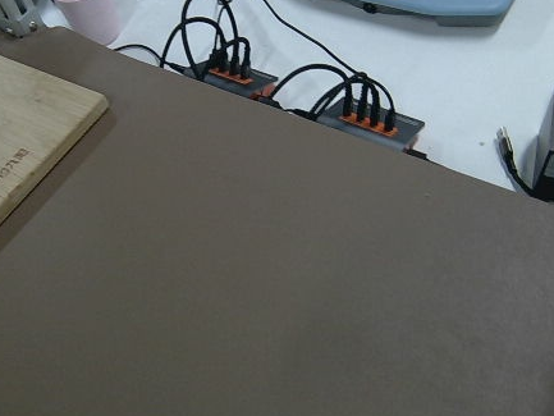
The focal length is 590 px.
Comparing the spot at (72, 263) and the spot at (463, 24), the more distant object is the spot at (463, 24).
Comparing the spot at (326, 32) and the spot at (289, 241), the more distant object is the spot at (326, 32).
Comparing the spot at (494, 274) and the spot at (261, 169), the more distant object is the spot at (261, 169).
The estimated depth of the spot at (65, 297) from the camera is 43.5 cm.
The spot at (289, 241) and the spot at (65, 297) sit about 17.2 cm from each other.
Going straight from the spot at (261, 169) to the spot at (463, 24) covers 35.7 cm.
